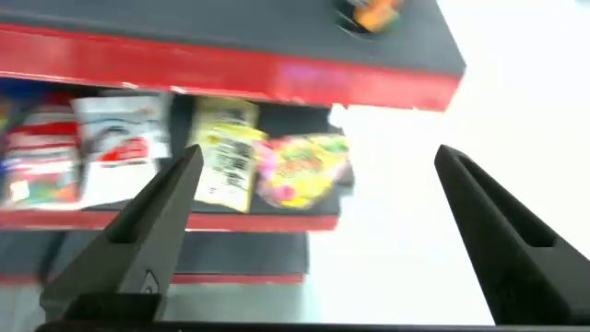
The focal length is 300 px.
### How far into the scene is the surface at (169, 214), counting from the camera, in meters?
In this image, the depth of the surface at (169, 214) is roughly 0.091 m.

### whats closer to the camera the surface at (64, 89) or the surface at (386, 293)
Of the surface at (64, 89) and the surface at (386, 293), the camera is closer to the surface at (64, 89).

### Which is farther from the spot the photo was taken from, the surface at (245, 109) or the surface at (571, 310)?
Of the surface at (245, 109) and the surface at (571, 310), the more remote from the camera is the surface at (245, 109).

